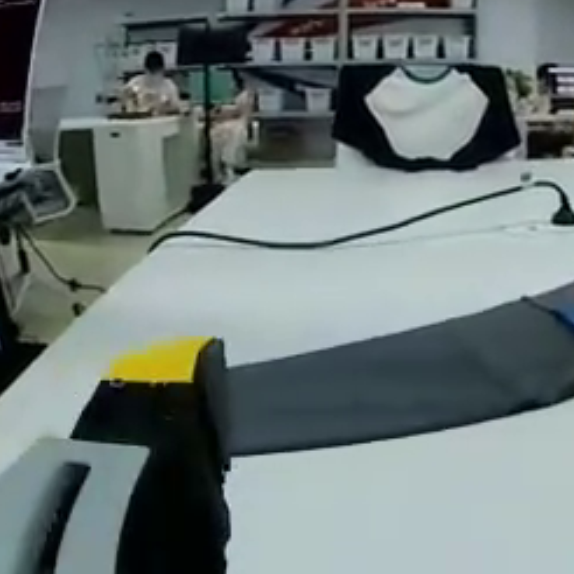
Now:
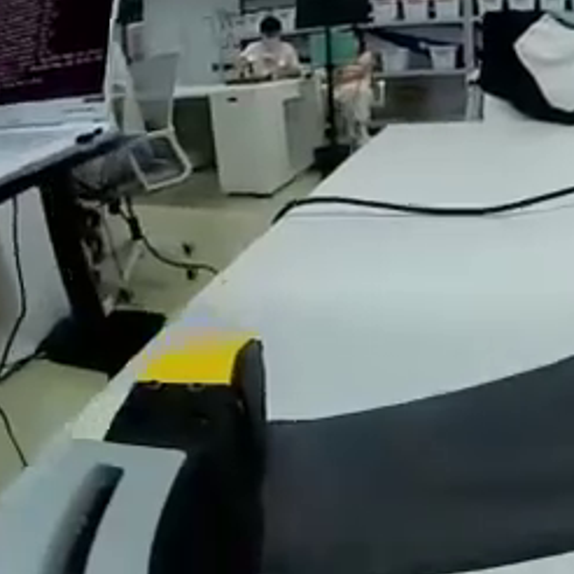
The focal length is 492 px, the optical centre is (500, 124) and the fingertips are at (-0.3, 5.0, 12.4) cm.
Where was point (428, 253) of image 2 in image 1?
[265, 280]
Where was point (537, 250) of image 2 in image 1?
[348, 277]
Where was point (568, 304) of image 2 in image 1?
[356, 311]
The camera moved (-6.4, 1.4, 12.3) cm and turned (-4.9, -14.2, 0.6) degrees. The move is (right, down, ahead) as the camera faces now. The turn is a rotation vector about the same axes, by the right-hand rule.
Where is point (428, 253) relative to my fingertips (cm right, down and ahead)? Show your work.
In image 1: (265, 280)
Lens distortion: too large to triangulate
Depth by eye ≈ 37.4 cm
Right of the camera ≈ -5.7 cm
Down from the camera ≈ 10.1 cm
From the fingertips = (right, down, depth) − fingertips = (-5.7, 10.1, 37.4) − (-0.3, 5.0, 12.4) = (-5.4, 5.1, 25.0) cm
Between the fingers? no
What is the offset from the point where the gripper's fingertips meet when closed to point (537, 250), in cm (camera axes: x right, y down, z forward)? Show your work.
In image 1: (348, 277)
Lens distortion: too large to triangulate
Depth by eye ≈ 37.3 cm
Right of the camera ≈ 2.9 cm
Down from the camera ≈ 9.8 cm
From the fingertips = (right, down, depth) − fingertips = (2.9, 9.8, 37.3) − (-0.3, 5.0, 12.4) = (3.2, 4.8, 24.9) cm
Between the fingers? no
